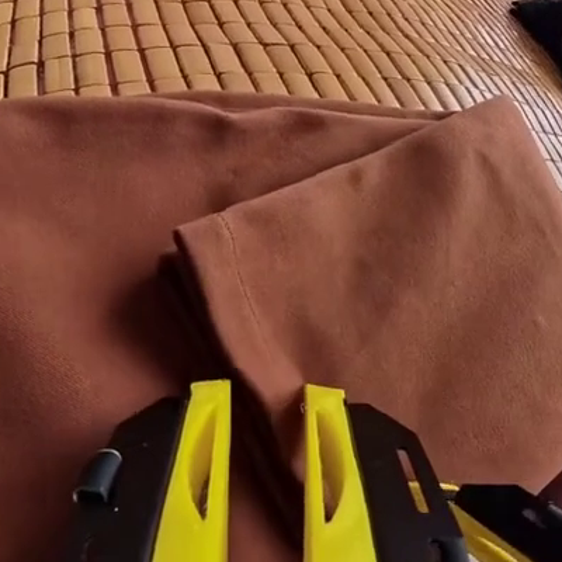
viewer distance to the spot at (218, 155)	21.7 centimetres.
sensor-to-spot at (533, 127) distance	40.2 centimetres.
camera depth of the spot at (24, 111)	18.3 centimetres.
